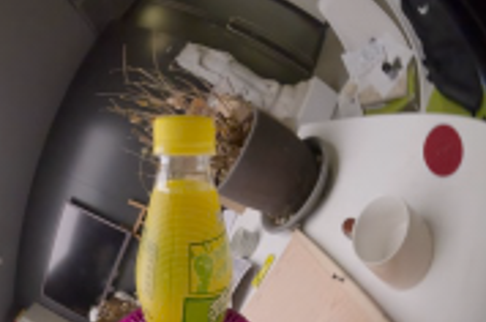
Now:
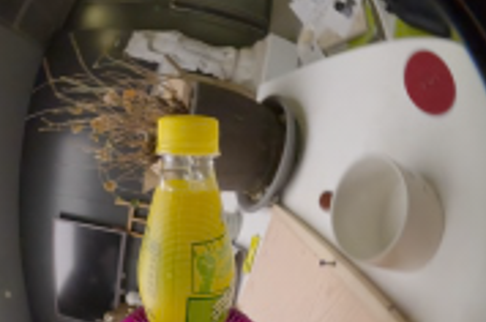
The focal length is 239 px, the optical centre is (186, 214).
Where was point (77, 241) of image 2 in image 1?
[79, 229]
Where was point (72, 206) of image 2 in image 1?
[84, 193]
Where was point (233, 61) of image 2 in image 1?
[274, 95]
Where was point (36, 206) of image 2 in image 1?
[51, 184]
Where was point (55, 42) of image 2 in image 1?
[110, 31]
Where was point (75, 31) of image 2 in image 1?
[131, 26]
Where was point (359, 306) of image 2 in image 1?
[358, 316]
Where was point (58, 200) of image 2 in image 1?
[73, 184]
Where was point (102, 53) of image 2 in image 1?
[152, 55]
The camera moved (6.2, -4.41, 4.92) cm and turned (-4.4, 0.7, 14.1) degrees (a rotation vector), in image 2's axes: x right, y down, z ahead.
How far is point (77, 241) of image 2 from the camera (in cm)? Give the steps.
Same point in image 1: (79, 229)
Lens distortion: too large to triangulate
Depth ≈ 263.2 cm
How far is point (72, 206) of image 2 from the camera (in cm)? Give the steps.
Same point in image 1: (84, 193)
Lens distortion: too large to triangulate
Depth ≈ 258.9 cm
